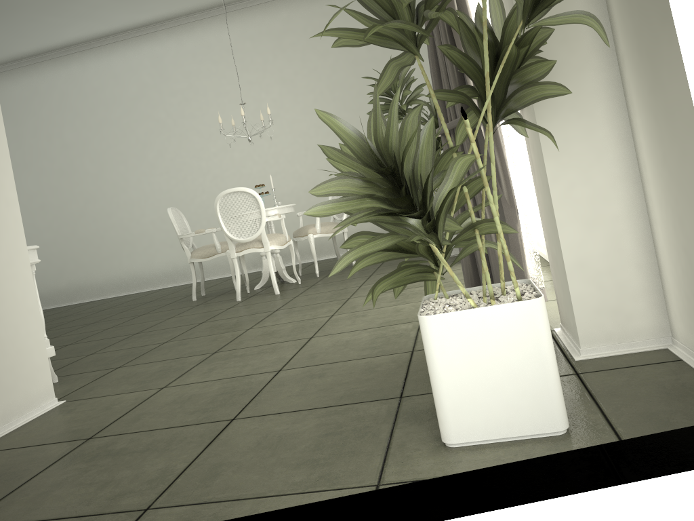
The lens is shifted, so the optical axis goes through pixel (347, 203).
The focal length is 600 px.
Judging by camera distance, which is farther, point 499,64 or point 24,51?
point 24,51

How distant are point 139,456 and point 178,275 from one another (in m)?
7.53

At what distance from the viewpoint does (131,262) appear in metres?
9.38

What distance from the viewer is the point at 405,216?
1.54 m

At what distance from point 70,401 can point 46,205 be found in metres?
7.60

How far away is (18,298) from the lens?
9.23 feet

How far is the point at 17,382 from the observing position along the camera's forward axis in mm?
2712

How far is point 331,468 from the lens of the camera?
1.59m

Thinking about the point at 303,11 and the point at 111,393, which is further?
the point at 303,11

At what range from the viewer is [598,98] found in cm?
207

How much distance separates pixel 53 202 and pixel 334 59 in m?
5.06

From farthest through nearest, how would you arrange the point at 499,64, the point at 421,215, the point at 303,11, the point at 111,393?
the point at 303,11 > the point at 111,393 > the point at 499,64 > the point at 421,215

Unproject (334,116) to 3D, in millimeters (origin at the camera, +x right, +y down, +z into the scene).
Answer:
(-32, -225, 1541)

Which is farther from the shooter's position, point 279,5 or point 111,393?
point 279,5

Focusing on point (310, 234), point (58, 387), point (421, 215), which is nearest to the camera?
point (421, 215)

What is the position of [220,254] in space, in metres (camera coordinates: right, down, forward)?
(-1.36, 0.54, 6.44)

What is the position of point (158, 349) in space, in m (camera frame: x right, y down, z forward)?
(-1.23, 0.95, 3.90)

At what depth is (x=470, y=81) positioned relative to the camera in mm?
2439

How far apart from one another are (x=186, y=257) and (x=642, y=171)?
8.05m

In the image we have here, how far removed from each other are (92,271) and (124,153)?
6.36ft

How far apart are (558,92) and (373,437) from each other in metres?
1.15

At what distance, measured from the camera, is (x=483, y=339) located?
1.54 m

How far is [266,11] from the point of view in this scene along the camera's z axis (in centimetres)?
888
